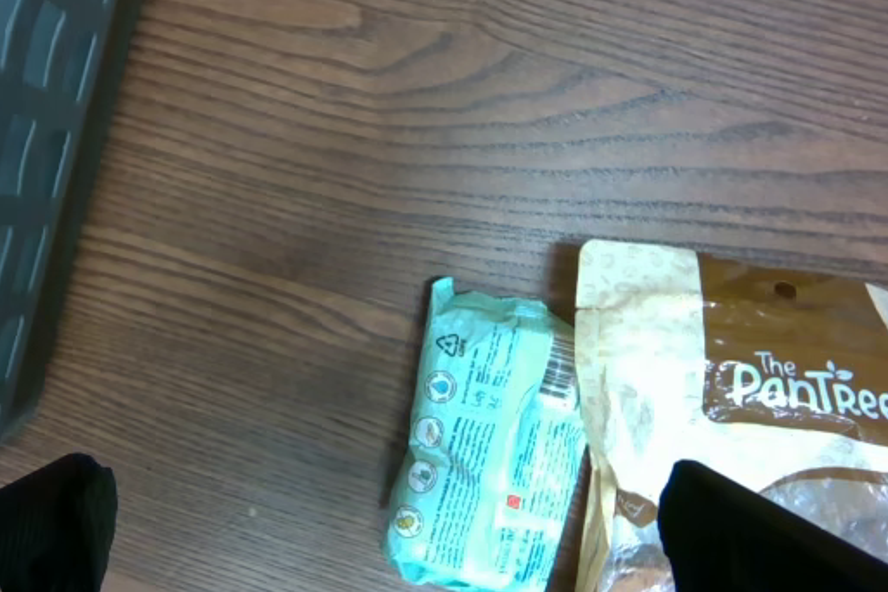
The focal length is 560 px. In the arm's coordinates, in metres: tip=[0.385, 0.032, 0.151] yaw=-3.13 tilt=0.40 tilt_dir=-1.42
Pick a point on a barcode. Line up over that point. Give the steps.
Barcode: at (559, 388)
Going straight down, the gripper lands at: (397, 344)
Error right in the picture ≈ 0.066 m
Error up in the picture ≈ -0.014 m
Picture right, in the arm's axes = (cos(yaw), sin(yaw)) = (cos(-3.13), sin(-3.13)) = (-1.000, -0.012)
Picture up, in the arm's axes = (-sin(yaw), cos(yaw)) = (0.012, -1.000)
Move = error right · picture right + error up · picture up = 0.066 · (-1.000, -0.012) + (-0.014) · (0.012, -1.000) = (-0.066, 0.013) m
Target = tip + move = (0.385, 0.032) + (-0.066, 0.013) = (0.319, 0.045) m
Length of the move = √((-0.066)² + 0.013²) = 0.067 m
Lined up before moving (within 0.02 m)? 0.067 ≥ 0.02, so no
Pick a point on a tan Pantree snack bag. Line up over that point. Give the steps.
Tan Pantree snack bag: at (755, 366)
Going straight down, the gripper lands at: (397, 344)
Error right in the picture ≈ 0.125 m
Error up in the picture ≈ 0.003 m
Picture right, in the arm's axes = (cos(yaw), sin(yaw)) = (cos(-3.13), sin(-3.13)) = (-1.000, -0.012)
Picture up, in the arm's axes = (-sin(yaw), cos(yaw)) = (0.012, -1.000)
Move = error right · picture right + error up · picture up = 0.125 · (-1.000, -0.012) + 0.003 · (0.012, -1.000) = (-0.125, -0.005) m
Target = tip + move = (0.385, 0.032) + (-0.125, -0.005) = (0.260, 0.027) m
Length of the move = √((-0.125)² + (-0.005)²) = 0.125 m
Lined up before moving (within 0.02 m)? 0.125 ≥ 0.02, so no
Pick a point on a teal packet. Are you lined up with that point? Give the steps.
Teal packet: at (487, 480)
Going straight down, the gripper lands at: (397, 344)
Error right in the picture ≈ 0.037 m
Error up in the picture ≈ -0.050 m
Picture right, in the arm's axes = (cos(yaw), sin(yaw)) = (cos(-3.13), sin(-3.13)) = (-1.000, -0.012)
Picture up, in the arm's axes = (-sin(yaw), cos(yaw)) = (0.012, -1.000)
Move = error right · picture right + error up · picture up = 0.037 · (-1.000, -0.012) + (-0.050) · (0.012, -1.000) = (-0.038, 0.050) m
Target = tip + move = (0.385, 0.032) + (-0.038, 0.050) = (0.347, 0.082) m
Length of the move = √((-0.038)² + 0.050²) = 0.063 m
Lined up (within 0.02 m)? 0.063 ≥ 0.02, so no
